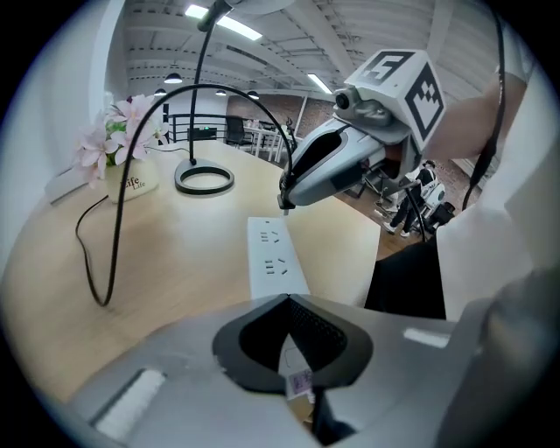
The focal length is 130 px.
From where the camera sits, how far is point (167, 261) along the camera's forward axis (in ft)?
0.431

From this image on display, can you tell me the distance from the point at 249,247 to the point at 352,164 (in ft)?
0.434

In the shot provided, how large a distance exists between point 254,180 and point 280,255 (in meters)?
0.270

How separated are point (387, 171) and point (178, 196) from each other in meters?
0.339

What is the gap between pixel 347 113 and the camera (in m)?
0.102

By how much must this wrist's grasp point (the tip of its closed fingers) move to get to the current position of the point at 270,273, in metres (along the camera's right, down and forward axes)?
(-0.019, -0.005, 0.018)

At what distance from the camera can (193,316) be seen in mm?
101

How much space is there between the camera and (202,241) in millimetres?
168

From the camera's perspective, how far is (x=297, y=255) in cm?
19.4

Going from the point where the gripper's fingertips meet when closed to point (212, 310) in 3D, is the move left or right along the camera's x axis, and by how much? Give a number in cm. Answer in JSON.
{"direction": "left", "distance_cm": 7.8}

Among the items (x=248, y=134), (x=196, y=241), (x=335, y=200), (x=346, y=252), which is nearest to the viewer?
(x=196, y=241)

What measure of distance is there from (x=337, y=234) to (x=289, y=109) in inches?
187.02

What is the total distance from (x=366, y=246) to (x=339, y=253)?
8.7 cm

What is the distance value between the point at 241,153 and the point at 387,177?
1.955ft

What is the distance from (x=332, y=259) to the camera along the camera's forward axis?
8.02 inches

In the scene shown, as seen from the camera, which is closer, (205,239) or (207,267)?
(207,267)

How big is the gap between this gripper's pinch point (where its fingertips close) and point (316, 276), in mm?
77

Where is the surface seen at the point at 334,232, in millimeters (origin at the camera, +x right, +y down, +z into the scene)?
(109, 15, 261)

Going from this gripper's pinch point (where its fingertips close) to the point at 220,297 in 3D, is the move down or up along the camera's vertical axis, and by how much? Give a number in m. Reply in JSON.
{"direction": "down", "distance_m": 0.024}

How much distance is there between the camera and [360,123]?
0.315 feet

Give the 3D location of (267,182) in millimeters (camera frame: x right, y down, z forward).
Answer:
(-41, -122, 364)

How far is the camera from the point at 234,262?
0.523ft

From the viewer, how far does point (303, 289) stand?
0.406 ft

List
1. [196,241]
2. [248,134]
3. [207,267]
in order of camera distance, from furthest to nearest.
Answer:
[248,134], [196,241], [207,267]

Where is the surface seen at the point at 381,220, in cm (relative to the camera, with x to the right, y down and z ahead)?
(184.4, -7.9, 209.6)

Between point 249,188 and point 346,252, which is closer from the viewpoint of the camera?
point 346,252
